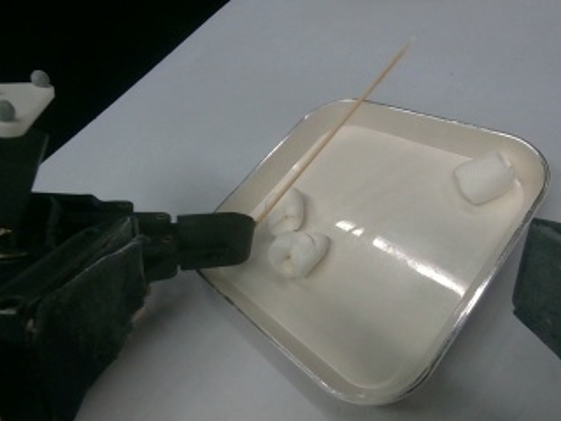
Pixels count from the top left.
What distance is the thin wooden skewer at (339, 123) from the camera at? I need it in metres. about 0.262 metres
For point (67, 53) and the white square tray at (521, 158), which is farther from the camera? point (67, 53)
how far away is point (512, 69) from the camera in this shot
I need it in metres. about 0.237 metres
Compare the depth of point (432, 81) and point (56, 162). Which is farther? point (56, 162)
